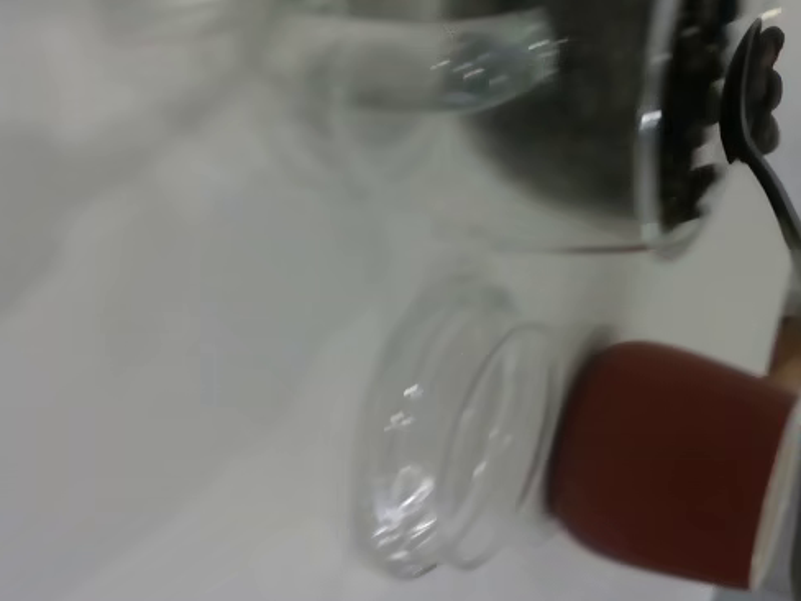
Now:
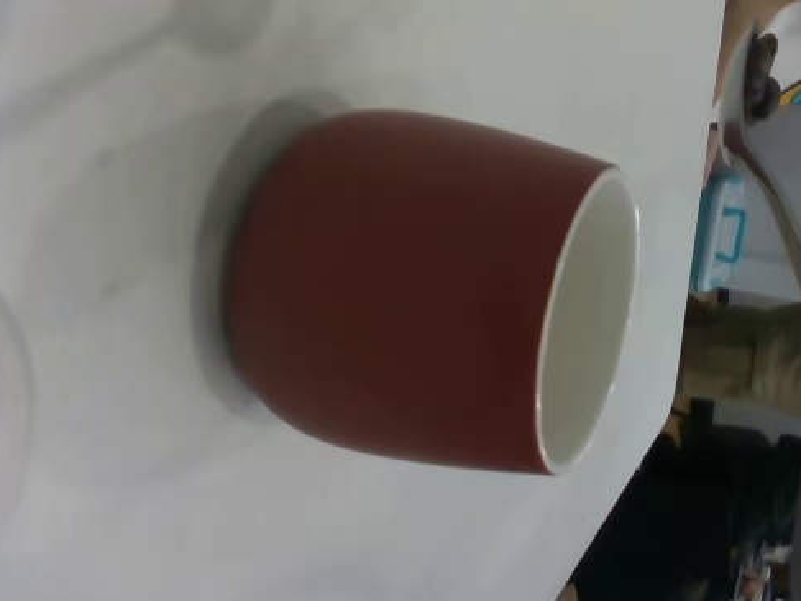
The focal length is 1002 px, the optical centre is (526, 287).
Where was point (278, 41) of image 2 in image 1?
[608, 293]
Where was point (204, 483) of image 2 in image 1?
[520, 558]
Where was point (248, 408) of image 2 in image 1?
[545, 517]
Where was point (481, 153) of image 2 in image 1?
[728, 374]
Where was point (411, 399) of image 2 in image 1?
[682, 511]
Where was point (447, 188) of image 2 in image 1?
[714, 388]
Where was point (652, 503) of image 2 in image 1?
out of view
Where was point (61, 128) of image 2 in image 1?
[544, 314]
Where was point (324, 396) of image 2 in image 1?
[621, 504]
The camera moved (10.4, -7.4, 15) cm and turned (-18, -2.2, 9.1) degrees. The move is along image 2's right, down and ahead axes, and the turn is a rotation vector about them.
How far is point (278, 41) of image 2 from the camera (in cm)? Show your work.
Match in image 1: (608, 293)
Lens distortion: small
Without the rotation = (608, 293) rotated by (18, 2.2, -9.1) degrees = (626, -49)
Shift in x = 626 - 278 = 348 px
Pixels from centre = 626 - 526 = 100 px
Depth = (focal length * move right - pixels from centre * move ahead) / shift = (1002 * 10.4 - 100 * 15) / 348 = (10420.8 - 1500) / 348 = 8920.8 / 348 = 25.6 cm
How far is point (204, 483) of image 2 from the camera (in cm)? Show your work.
Match in image 1: (520, 558)
Lens distortion: small
Without the rotation = (520, 558) rotated by (18, 2.2, -9.1) degrees = (575, 233)
Shift in x = 575 - 204 = 371 px
Pixels from centre = 575 - 526 = 49 px
Depth = (focal length * move right - pixels from centre * move ahead) / shift = (1002 * 10.4 - 49 * 15) / 371 = (10420.8 - 735) / 371 = 9685.8 / 371 = 26.1 cm
